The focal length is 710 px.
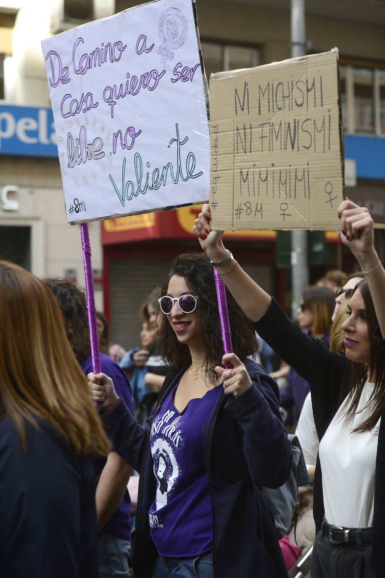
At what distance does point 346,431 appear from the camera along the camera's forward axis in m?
2.34

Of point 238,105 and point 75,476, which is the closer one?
point 75,476

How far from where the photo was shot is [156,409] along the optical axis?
2730 mm

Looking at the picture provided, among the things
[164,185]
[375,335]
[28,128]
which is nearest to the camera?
[375,335]

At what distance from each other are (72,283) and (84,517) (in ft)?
5.84

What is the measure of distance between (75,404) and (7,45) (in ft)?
34.5

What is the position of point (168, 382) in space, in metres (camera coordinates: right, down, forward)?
(-0.09, 0.37, 2.80)

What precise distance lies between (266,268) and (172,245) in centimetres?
204

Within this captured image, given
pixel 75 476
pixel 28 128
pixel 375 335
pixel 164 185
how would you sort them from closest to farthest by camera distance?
pixel 75 476 < pixel 375 335 < pixel 164 185 < pixel 28 128

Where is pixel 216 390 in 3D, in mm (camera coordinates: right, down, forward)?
(85, 363, 2529)

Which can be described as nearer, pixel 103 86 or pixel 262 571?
pixel 262 571

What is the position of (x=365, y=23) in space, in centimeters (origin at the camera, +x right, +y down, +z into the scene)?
(334, -514, 1368)

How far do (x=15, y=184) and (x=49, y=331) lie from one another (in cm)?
934

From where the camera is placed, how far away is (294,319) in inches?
382

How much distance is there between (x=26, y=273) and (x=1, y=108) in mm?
9410

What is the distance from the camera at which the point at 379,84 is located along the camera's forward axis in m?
14.0

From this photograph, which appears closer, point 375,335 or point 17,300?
point 17,300

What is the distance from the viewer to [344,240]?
6.47 ft

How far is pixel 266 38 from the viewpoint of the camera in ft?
41.4

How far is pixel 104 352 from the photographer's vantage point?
3467mm

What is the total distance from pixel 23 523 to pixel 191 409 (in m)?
1.14

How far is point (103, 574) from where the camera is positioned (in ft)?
9.04

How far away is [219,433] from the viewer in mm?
2373
